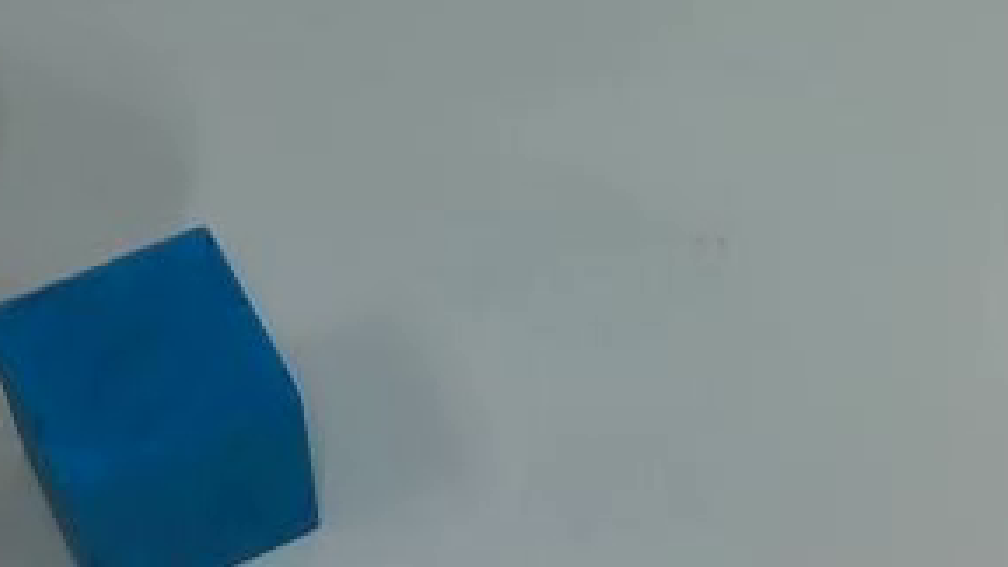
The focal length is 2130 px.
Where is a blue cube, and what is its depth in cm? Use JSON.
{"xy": [152, 414], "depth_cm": 40.7}
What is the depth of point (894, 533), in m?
0.446
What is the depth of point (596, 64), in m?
0.532
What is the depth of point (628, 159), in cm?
51.2
